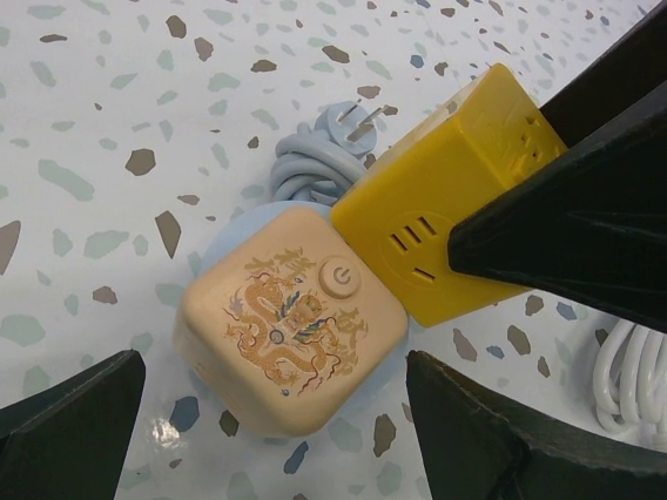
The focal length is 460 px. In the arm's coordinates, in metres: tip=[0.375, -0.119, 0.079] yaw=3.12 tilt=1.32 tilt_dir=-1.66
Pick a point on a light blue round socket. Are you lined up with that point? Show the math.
Light blue round socket: at (233, 234)
Going straight down, the gripper lands at: (273, 361)
Gap right in the picture ≈ -0.012 m
Gap up in the picture ≈ 0.067 m
Picture right, in the arm's axes = (cos(yaw), sin(yaw)) = (cos(3.12), sin(3.12)) = (-1.000, 0.022)
Picture up, in the arm's axes = (-sin(yaw), cos(yaw)) = (-0.022, -1.000)
Move = gap right × picture right + gap up × picture up = -0.012 × (-1.000, 0.022) + 0.067 × (-0.022, -1.000) = (0.011, -0.067) m
Target = tip + move = (0.375, -0.119) + (0.011, -0.067) = (0.386, -0.186) m
Length of the move = √(0.011² + (-0.067)²) = 0.068 m
Lined up (within 0.02 m)? 0.068 ≥ 0.02, so no
